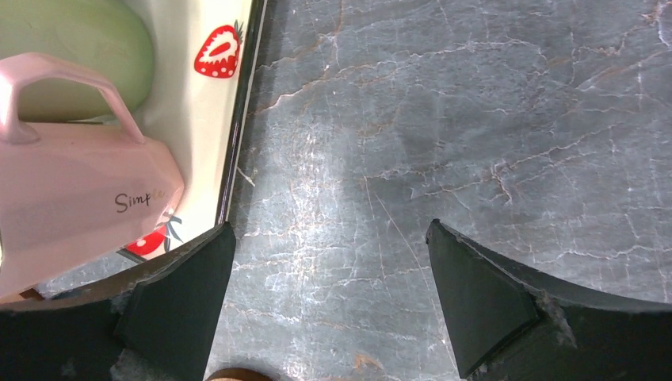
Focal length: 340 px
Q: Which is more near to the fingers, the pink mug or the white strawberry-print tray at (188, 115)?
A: pink mug
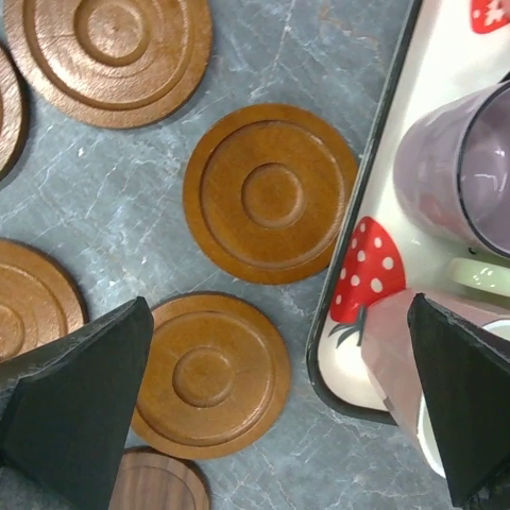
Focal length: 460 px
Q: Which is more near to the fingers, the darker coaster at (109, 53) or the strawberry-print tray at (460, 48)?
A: darker coaster
